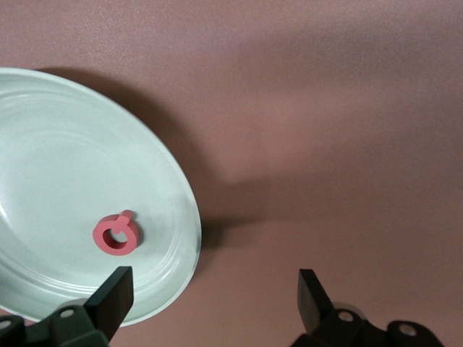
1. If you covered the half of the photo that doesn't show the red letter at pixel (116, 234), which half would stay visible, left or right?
left
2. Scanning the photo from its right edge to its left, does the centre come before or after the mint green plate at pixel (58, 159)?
before
